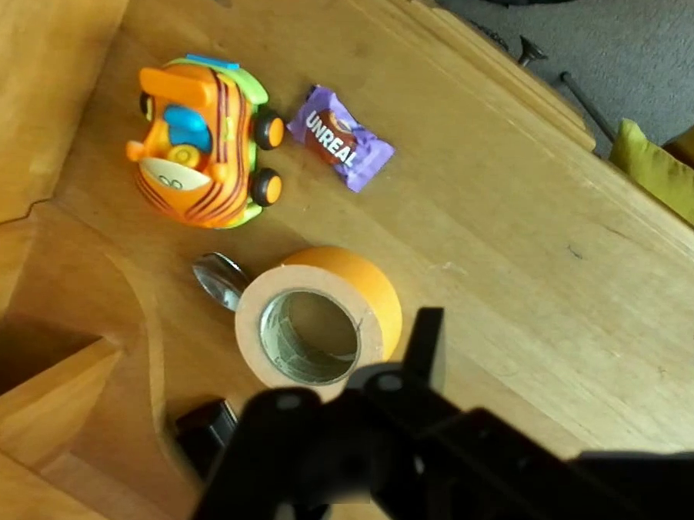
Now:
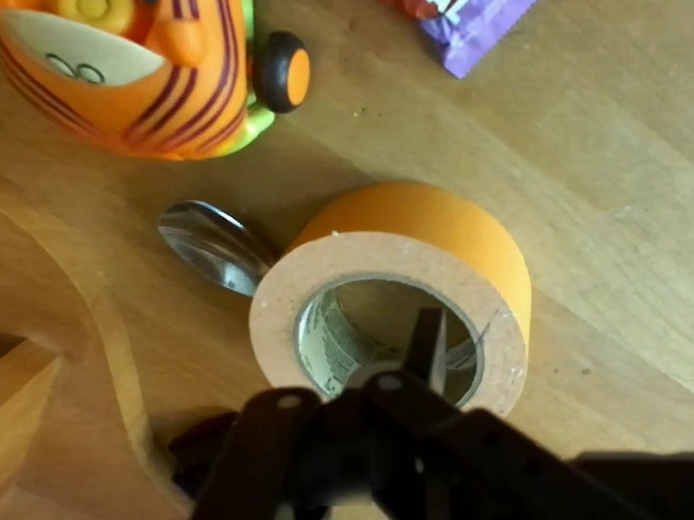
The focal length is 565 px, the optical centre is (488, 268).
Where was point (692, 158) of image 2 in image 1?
[477, 236]
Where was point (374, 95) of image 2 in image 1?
[313, 200]
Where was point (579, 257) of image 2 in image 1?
[426, 292]
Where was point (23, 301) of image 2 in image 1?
[107, 312]
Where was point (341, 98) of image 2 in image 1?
[296, 201]
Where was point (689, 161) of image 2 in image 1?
[477, 237]
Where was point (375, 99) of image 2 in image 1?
[314, 202]
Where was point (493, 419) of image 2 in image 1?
on the gripper
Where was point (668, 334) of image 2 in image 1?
[482, 342]
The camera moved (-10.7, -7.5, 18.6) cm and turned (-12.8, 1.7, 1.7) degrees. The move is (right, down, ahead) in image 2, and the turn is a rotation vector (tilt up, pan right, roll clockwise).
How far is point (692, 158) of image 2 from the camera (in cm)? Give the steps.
Same point in image 1: (477, 236)
Lens distortion: small
Corrected for the turn = (477, 236) rotated by (12.8, -1.7, -1.7) degrees = (456, 106)
Disparity in x = 456 - 692 = -236 px
Pixels from centre = 456 - 488 = -32 px
Depth = (focal length * move right - pixels from centre * move ahead) / disparity = (565 * (-10.7) - (-32) * 18.6) / (-236) = (-6045.5 - (-595.2)) / (-236) = -5450.3 / (-236) = 23.1 cm
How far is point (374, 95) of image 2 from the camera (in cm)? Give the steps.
Same point in image 1: (313, 200)
Lens distortion: small
Corrected for the turn = (313, 200) rotated by (12.8, -1.7, -1.7) degrees = (280, 71)
Disparity in x = 280 - 374 = -94 px
Pixels from centre = 280 - 488 = -208 px
Depth = (focal length * move right - pixels from centre * move ahead) / disparity = (565 * (-10.7) - (-208) * 18.6) / (-94) = (-6045.5 - (-3868.8)) / (-94) = -2176.7 / (-94) = 23.2 cm
